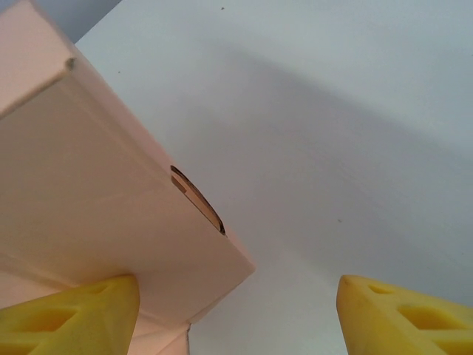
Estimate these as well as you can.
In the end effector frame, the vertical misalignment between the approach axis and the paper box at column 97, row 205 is 0.04 metres up.
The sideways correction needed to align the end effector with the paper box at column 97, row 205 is 0.03 metres to the left.
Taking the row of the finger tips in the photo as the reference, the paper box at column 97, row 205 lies above it.
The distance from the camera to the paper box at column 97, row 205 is 0.07 metres.
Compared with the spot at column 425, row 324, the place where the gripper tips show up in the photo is higher.
